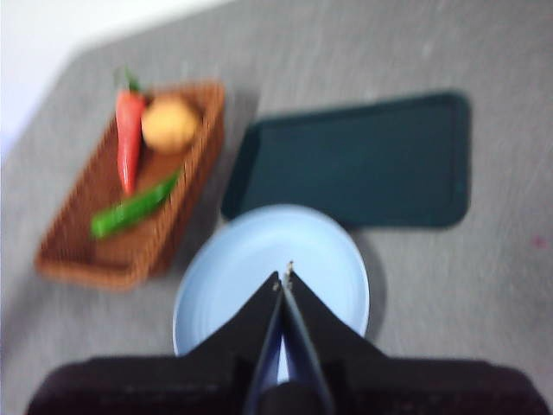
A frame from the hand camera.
- What is the camera-relative position of the pepper, in cm, with the axes x right, y down, z forward?
= (-18.7, 0.3, 49.4)
